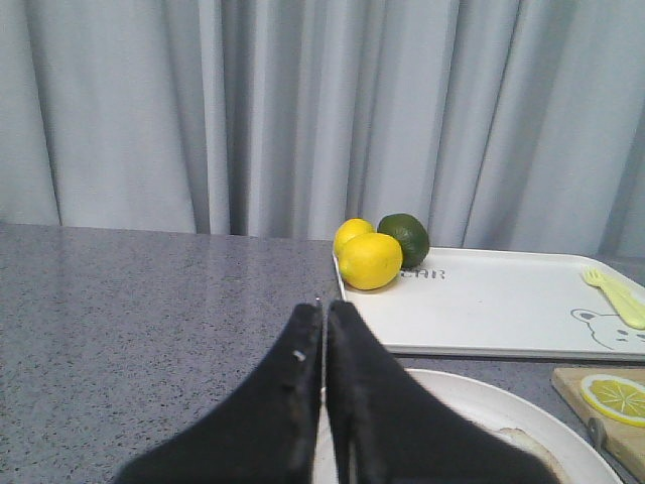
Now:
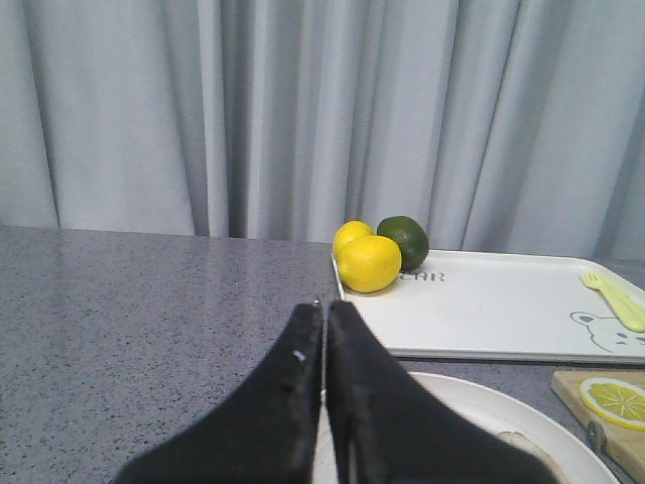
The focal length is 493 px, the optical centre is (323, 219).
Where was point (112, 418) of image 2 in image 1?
[114, 415]
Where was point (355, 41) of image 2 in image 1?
[356, 39]
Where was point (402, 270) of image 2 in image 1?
[403, 268]
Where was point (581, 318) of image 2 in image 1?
[581, 315]
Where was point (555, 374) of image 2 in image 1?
[556, 371]
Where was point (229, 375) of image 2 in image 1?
[230, 372]
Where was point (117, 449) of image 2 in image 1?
[119, 445]
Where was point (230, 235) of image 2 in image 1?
[231, 233]
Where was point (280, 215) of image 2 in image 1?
[281, 213]
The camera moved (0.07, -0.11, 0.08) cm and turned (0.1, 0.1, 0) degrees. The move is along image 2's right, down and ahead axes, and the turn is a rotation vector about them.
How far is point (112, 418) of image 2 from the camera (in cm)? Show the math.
Same point in image 1: (114, 415)
Lens distortion: small
Corrected for the turn = (114, 415) rotated by (-0.1, -0.1, 0) degrees = (113, 416)
Parallax in y = 416 - 418 = -2 px, too small to triangulate
Depth by eye: about 34.8 cm
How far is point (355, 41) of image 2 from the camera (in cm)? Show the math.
Same point in image 1: (356, 39)
Lens distortion: small
Corrected for the turn = (356, 39) rotated by (-0.1, -0.1, 0) degrees = (355, 40)
Parallax in y = 40 - 41 = -1 px, too small to triangulate
Depth by eye: about 67.0 cm
